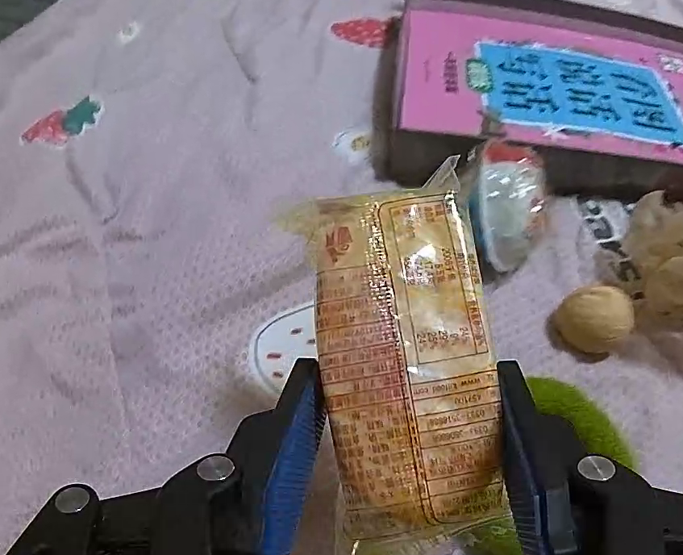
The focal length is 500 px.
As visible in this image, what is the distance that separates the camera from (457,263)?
114mm

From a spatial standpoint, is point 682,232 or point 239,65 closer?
point 682,232

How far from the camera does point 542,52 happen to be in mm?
365

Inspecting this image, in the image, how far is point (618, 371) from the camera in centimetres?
19.5

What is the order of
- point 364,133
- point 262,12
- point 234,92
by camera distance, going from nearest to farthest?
point 364,133
point 234,92
point 262,12

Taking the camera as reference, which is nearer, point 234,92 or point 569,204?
point 569,204

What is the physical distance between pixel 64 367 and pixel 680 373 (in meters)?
0.28

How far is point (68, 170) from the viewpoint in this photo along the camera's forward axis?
0.901ft

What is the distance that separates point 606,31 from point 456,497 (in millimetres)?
460

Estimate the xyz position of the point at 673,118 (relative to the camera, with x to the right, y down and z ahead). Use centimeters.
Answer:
(26.0, -12.4, 31.5)

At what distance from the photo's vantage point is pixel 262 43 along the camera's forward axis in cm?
37.1

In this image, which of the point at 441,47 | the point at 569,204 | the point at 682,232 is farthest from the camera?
the point at 441,47

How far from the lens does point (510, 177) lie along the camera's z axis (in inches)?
8.61

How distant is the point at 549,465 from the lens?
3.04 inches

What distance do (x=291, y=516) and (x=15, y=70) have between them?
0.45 m

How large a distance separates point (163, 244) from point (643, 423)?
0.24 metres

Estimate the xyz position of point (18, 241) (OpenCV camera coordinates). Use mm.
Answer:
(-187, -17, 243)

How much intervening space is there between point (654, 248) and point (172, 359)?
0.734 ft

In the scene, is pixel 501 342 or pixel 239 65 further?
pixel 239 65

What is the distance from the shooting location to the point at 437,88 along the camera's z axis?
1.086 feet

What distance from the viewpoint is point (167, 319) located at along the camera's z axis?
22.0 cm

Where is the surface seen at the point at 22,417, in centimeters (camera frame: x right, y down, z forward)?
(-14.7, 6.5, 18.8)

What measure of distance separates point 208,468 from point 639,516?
69 mm
